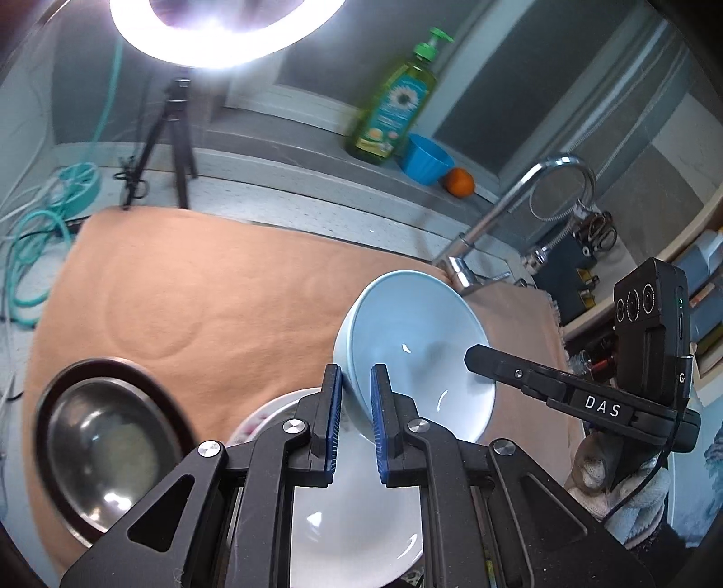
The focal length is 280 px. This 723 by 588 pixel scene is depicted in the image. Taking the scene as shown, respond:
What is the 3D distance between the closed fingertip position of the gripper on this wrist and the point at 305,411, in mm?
45

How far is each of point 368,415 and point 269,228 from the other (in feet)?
0.972

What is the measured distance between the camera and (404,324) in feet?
0.554

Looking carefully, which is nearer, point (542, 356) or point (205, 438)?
point (205, 438)

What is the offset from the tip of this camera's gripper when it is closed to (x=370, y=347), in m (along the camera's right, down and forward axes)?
(0.008, -0.009, 0.023)

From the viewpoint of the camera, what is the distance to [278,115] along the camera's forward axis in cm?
42.6

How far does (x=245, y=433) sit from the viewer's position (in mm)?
188

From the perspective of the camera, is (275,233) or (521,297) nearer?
(275,233)

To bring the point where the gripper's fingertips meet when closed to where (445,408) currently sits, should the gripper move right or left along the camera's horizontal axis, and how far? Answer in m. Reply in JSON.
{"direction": "right", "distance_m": 0.057}

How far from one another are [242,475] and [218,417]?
0.578ft

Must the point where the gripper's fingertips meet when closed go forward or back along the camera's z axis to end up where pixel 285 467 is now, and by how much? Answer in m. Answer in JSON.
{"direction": "back", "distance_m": 0.067}

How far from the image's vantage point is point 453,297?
0.575 ft

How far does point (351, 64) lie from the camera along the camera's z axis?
1.235 feet

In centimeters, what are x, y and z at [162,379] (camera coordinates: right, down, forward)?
(-17.4, 7.1, 19.7)

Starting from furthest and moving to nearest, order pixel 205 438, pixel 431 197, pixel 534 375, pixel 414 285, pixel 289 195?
pixel 431 197 > pixel 289 195 > pixel 205 438 > pixel 414 285 > pixel 534 375

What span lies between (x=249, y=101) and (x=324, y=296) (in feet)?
1.331

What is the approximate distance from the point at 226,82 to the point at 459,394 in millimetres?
539

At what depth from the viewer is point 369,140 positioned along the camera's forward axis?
0.416m

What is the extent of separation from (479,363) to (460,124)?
1.902 feet

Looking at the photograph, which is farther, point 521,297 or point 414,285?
point 521,297

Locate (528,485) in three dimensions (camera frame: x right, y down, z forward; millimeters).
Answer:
(46, 50, 52)

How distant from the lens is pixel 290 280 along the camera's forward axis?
315 millimetres

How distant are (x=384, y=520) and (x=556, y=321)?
1.895ft

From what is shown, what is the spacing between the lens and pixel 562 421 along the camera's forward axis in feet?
1.389

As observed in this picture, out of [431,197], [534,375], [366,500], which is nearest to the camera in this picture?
[534,375]

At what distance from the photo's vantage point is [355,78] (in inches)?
15.85

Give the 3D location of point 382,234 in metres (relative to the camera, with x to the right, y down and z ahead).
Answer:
(0.048, -0.122, 0.503)
